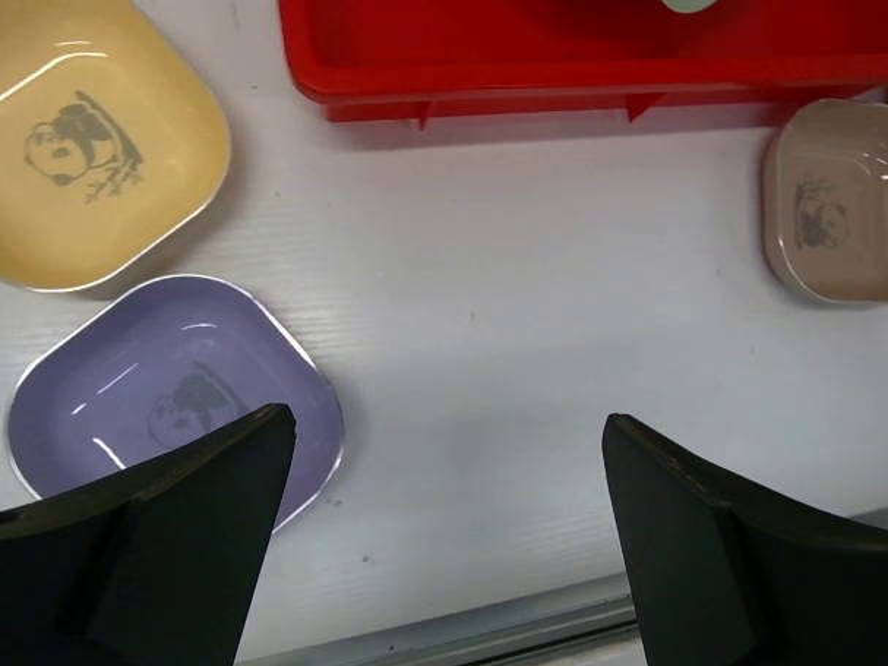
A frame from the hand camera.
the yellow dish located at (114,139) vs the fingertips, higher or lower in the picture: Higher.
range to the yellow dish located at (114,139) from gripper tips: 29.1 cm.
